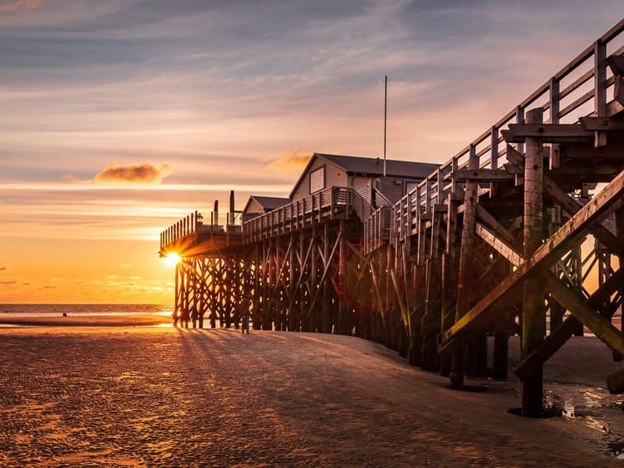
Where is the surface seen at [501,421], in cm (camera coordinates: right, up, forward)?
(236, -233, 880)

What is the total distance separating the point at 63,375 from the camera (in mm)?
12095

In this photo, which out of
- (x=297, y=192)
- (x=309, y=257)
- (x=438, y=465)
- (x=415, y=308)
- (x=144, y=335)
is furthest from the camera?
(x=297, y=192)

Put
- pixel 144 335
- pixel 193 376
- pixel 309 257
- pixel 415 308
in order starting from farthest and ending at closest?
pixel 309 257 → pixel 144 335 → pixel 415 308 → pixel 193 376

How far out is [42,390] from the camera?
415 inches

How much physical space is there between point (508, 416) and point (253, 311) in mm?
28950

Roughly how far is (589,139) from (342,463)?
222 inches

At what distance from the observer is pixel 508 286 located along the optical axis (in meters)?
9.84

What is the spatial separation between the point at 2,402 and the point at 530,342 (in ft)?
23.5

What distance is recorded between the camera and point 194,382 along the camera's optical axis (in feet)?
36.9

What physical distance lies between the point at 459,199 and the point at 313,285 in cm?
1424

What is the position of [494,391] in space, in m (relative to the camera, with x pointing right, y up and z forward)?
(3.05, -2.63, 11.79)

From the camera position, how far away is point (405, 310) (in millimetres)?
17646

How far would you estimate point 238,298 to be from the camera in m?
40.2

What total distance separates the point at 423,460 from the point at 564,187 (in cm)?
839

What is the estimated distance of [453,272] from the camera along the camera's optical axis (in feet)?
45.3

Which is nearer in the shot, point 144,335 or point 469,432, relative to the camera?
point 469,432

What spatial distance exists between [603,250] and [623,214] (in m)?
12.9

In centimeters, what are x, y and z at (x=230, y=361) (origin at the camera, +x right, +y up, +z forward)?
(-164, -257, 1422)

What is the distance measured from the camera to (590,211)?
311 inches

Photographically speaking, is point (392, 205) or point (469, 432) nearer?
point (469, 432)

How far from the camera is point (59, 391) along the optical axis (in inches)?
411

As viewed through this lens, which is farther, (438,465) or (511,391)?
(511,391)
